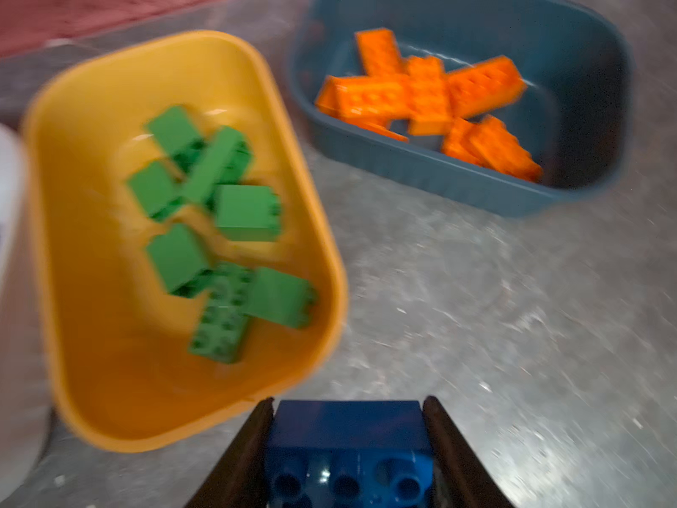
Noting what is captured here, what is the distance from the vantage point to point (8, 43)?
0.308 m

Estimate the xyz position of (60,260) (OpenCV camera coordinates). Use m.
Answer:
(-0.169, 0.004, 0.179)

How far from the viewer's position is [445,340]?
22.1 cm

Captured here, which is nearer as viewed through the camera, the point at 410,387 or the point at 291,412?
the point at 291,412

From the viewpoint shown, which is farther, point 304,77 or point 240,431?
point 304,77

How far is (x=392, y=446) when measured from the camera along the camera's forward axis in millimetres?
69

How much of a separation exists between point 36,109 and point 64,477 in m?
0.235

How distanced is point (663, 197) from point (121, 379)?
453mm

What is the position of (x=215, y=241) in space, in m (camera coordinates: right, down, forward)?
(-0.102, -0.010, 0.240)

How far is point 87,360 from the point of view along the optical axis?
170mm

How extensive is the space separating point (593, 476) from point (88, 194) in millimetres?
415

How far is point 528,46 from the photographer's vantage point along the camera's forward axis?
24.9 centimetres

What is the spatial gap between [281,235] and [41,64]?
300mm

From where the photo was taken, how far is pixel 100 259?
0.208 meters

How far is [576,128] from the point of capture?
0.238 meters

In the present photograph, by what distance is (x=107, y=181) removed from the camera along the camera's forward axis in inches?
9.55

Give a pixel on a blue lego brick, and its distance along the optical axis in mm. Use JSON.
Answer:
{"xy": [347, 424], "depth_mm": 75}

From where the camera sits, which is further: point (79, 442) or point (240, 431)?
point (79, 442)
